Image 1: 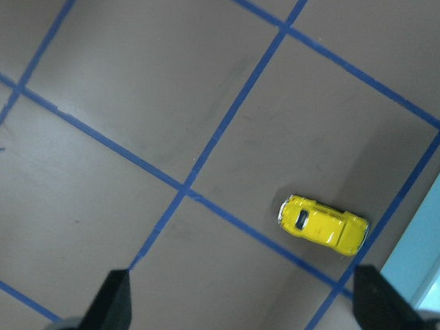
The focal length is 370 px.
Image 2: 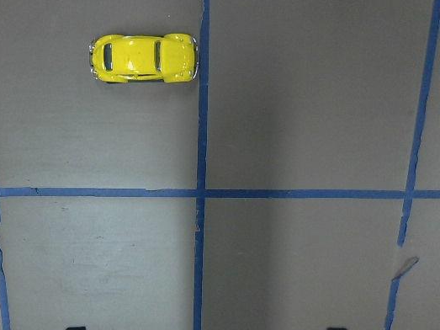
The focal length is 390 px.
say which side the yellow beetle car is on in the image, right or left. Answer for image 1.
Right

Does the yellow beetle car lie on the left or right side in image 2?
Left

